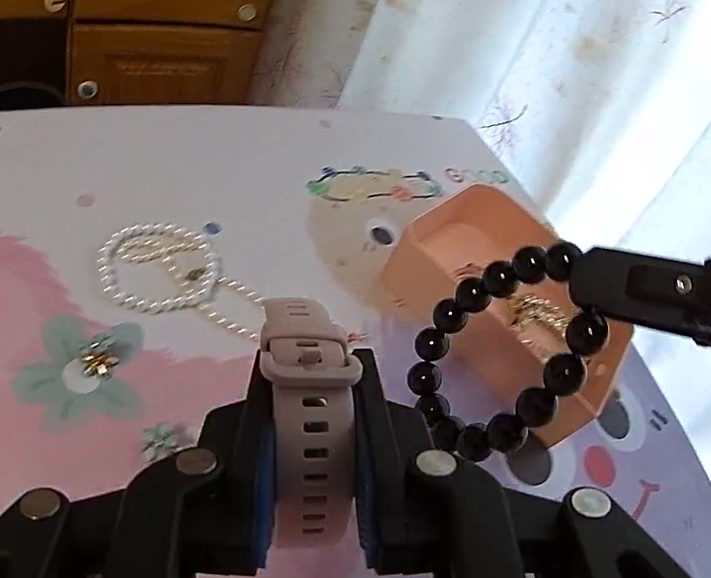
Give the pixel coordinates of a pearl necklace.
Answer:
[164,270]

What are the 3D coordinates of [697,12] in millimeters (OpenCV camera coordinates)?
(328, -241, 340)

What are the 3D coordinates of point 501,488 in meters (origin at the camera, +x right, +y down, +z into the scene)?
(0.024, 0.032, 0.075)

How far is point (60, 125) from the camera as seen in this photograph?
33.5cm

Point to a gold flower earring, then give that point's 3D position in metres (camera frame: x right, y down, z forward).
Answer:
(98, 362), at (-0.135, 0.042, 0.244)

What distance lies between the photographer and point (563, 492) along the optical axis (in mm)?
298

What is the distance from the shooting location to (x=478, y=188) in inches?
15.61

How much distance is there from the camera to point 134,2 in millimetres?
646

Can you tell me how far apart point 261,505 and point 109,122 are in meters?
0.37

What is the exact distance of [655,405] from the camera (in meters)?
0.38

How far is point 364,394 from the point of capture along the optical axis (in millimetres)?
100

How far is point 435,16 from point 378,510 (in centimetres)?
55.8

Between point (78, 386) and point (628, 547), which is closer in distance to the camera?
point (628, 547)

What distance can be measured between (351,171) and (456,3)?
10.37 inches

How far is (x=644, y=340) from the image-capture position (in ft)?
1.35

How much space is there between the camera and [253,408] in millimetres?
95

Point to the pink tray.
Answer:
(482, 257)

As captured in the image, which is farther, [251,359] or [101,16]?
[101,16]

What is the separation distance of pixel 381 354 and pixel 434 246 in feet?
0.38

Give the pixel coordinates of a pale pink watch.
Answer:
(310, 422)

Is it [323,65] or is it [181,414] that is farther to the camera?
[323,65]
